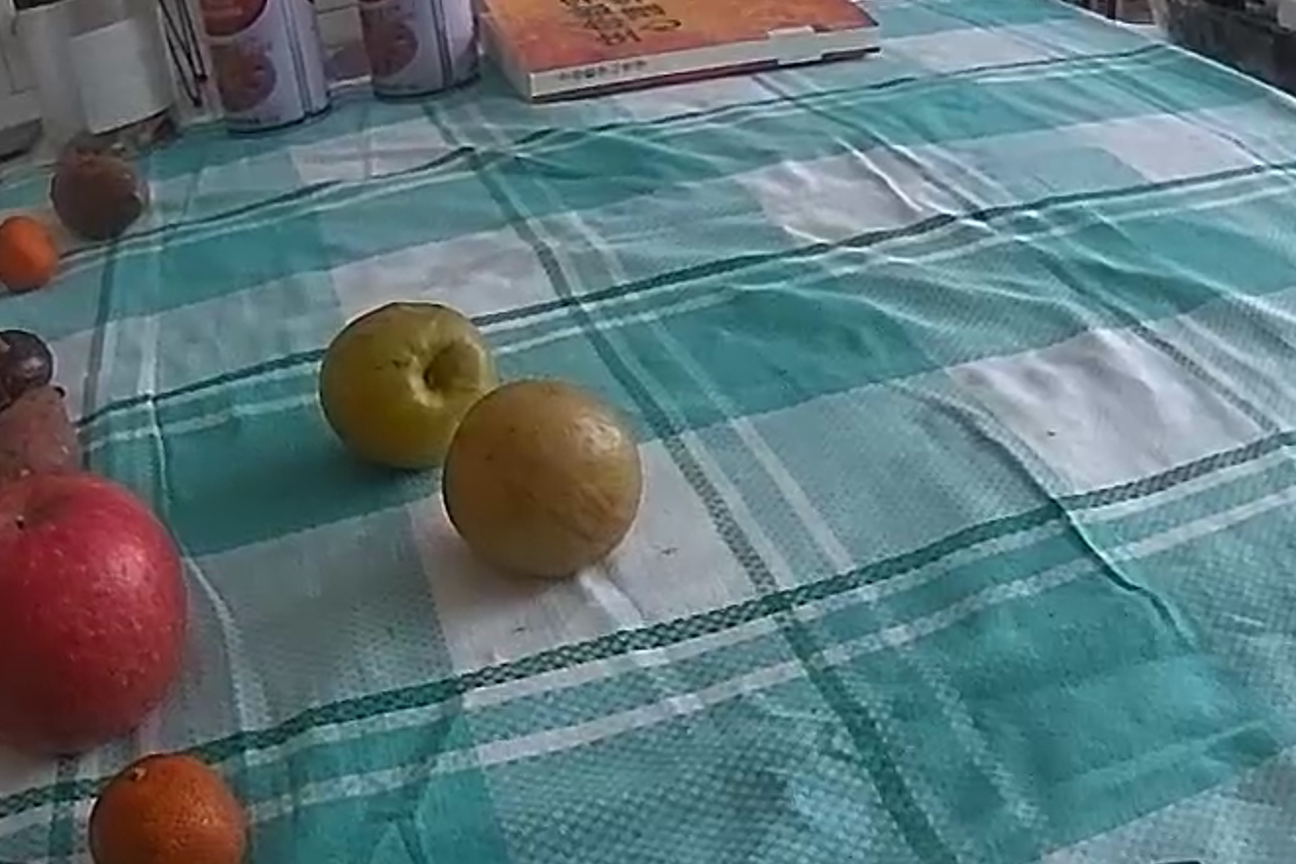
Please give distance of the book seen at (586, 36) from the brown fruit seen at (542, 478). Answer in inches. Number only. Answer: 16.9
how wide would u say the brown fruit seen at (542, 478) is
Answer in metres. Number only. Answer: 0.048
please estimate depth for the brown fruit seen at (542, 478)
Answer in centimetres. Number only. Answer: 28.3
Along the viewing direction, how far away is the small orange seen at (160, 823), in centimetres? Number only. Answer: 22.2
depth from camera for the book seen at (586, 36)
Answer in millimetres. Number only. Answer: 627
